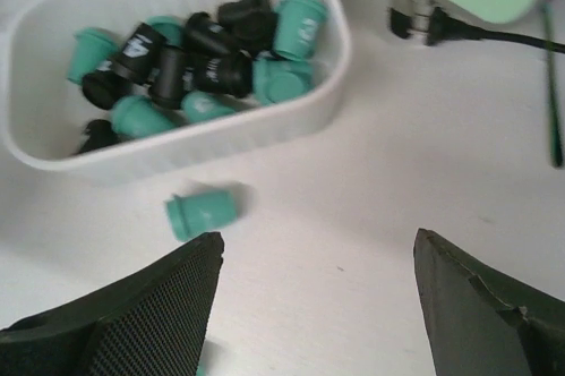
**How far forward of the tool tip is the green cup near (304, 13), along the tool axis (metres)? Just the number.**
0.223

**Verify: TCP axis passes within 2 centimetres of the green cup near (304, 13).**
no

